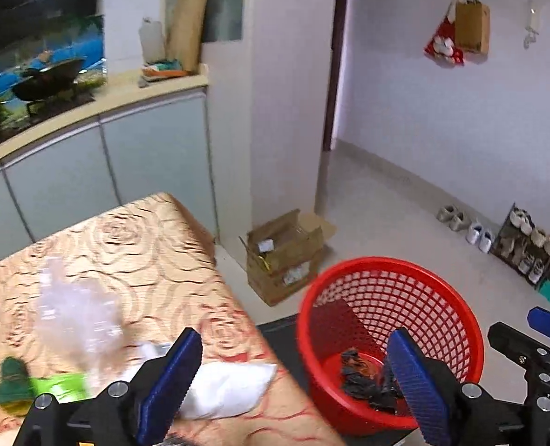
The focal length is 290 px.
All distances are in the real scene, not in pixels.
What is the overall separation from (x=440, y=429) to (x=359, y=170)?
2.13 metres

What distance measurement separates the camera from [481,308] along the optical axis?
3.399ft

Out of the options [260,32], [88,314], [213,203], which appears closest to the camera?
[88,314]

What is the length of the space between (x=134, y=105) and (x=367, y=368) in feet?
3.11

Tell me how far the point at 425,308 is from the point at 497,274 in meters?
1.36

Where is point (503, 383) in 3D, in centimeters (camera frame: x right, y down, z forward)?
(90.4, 60.5, 72.9)

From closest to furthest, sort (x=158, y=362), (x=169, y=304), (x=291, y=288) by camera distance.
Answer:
(x=158, y=362) → (x=169, y=304) → (x=291, y=288)

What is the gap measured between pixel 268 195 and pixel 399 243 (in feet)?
2.63

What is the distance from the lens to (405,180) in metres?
1.94

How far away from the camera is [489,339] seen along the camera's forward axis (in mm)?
135

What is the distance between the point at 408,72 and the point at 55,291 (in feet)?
6.83

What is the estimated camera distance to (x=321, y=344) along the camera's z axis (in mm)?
370

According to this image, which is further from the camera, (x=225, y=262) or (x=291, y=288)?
(x=225, y=262)

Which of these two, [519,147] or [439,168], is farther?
[439,168]

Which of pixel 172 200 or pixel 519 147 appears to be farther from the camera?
pixel 519 147

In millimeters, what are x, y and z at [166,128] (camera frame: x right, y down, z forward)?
(-373, -334, 911)

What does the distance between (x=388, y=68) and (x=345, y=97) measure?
0.48 meters

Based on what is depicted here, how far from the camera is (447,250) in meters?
1.36

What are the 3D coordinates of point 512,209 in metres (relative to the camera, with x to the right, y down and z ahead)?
(1.366, -0.133, 1.253)

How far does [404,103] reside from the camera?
1734mm

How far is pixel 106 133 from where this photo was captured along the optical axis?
2.555ft

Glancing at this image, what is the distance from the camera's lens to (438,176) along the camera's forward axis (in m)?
1.73

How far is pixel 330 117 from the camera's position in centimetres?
222.0
